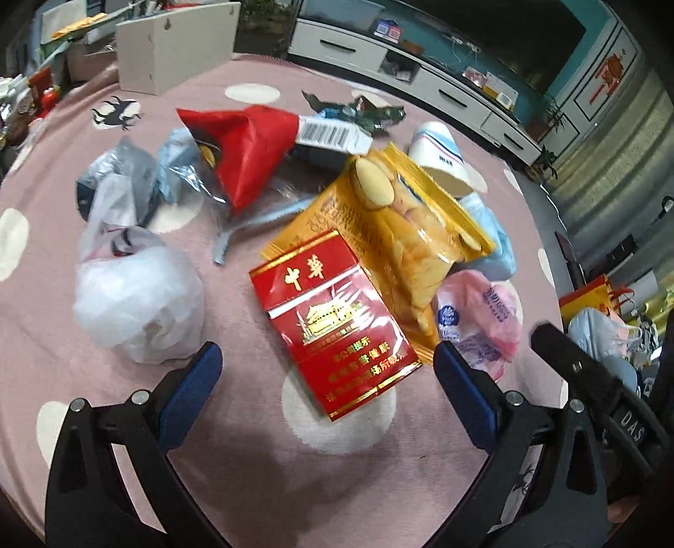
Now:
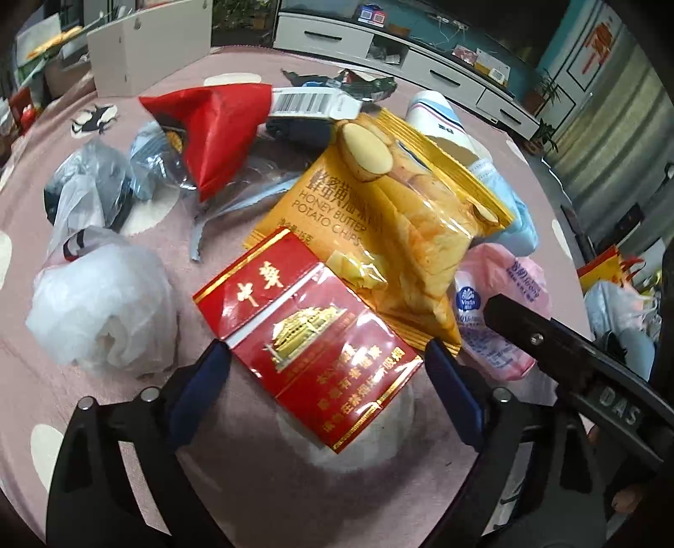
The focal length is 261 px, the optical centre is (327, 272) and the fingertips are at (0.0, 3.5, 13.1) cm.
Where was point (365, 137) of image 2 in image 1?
[373, 172]
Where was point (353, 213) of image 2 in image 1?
[357, 235]
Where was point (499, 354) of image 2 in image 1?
[473, 364]
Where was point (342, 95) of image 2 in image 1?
[358, 131]
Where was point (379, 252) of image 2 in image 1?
[375, 269]
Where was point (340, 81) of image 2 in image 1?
[355, 109]
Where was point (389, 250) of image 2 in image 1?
[384, 268]
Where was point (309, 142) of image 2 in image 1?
[322, 165]
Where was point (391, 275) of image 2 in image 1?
[385, 288]
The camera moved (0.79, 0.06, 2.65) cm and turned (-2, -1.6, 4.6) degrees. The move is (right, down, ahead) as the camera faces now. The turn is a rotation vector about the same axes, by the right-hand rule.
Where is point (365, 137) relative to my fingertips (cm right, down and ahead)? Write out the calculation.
Same point in image 1: (373, 172)
Lens distortion: too large to triangulate
Estimated depth ≈ 11.7 cm
Right of the camera ≈ 1.9 cm
Down from the camera ≈ -6.8 cm
From the fingertips = (right, down, depth) - fingertips = (1.9, -6.8, 11.7) - (0.0, 3.5, 13.1) = (1.9, -10.3, -1.4) cm
Between the fingers? no
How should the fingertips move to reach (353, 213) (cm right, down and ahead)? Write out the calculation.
Same point in image 1: (357, 235)
Lens distortion: too large to triangulate
Estimated depth ≈ 12.9 cm
Right of the camera = (x - centre x) × depth / focal length = (353 - 327) × 12.9 / 261 = 1.3 cm
Down from the camera = (y - centre y) × depth / focal length = (213 - 272) × 12.9 / 261 = -2.9 cm
From the fingertips = (right, down, depth) - fingertips = (1.3, -2.9, 12.9) - (0.0, 3.5, 13.1) = (1.3, -6.4, -0.2) cm
Between the fingers? no
